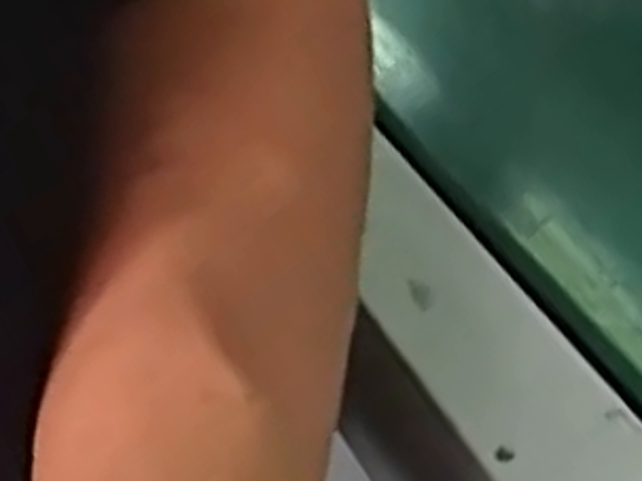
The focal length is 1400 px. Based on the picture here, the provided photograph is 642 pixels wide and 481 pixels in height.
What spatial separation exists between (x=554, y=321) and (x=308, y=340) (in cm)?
8.9

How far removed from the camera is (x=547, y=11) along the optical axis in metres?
0.524

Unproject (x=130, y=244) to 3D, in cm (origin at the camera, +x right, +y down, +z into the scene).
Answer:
(-3.7, 0.1, 27.3)

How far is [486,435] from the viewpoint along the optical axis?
31.9 centimetres

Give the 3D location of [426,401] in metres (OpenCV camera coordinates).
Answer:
(0.025, 0.037, 0.331)

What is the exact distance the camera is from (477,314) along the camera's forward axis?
0.353m

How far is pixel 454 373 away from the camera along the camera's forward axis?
33.5 centimetres

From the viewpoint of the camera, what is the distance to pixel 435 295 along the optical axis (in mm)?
358

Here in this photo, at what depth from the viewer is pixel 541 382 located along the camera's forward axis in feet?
1.094

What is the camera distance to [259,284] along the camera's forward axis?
0.286m

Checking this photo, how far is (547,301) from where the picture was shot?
1.163ft

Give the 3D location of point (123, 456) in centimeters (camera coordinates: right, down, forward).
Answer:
(-3.3, 3.6, 24.2)

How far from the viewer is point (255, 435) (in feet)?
0.817
